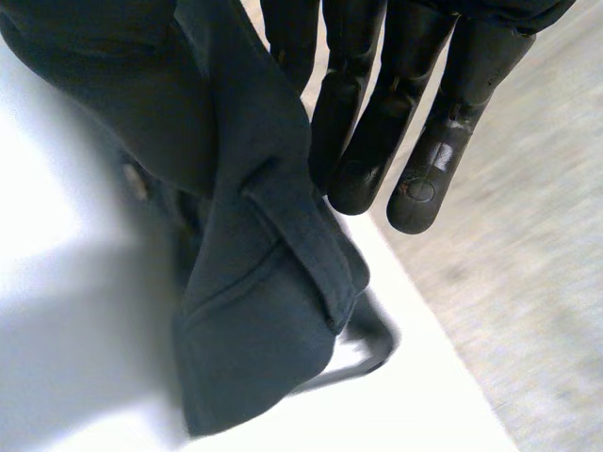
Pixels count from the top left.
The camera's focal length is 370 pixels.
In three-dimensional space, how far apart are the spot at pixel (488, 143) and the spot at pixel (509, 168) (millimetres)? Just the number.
46

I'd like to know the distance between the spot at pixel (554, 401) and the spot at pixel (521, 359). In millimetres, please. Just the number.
63

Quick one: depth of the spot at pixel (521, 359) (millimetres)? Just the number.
511

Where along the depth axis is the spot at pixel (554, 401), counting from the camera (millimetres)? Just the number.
492

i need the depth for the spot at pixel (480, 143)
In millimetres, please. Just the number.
542

